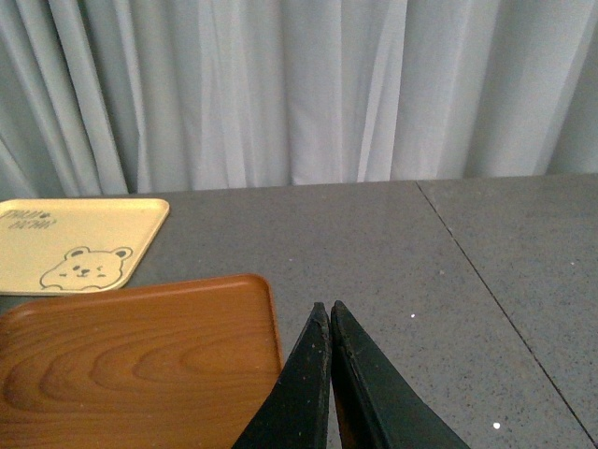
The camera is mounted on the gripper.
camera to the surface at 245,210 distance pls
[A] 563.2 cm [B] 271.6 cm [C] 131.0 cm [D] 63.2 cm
D
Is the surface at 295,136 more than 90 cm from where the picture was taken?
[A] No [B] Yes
A
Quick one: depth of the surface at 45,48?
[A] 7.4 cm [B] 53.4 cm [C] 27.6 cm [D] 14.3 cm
B
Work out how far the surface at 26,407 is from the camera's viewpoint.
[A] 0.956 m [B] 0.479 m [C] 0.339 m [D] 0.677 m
C
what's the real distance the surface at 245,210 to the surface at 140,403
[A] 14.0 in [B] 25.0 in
A
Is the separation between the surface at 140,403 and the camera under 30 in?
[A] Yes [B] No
A
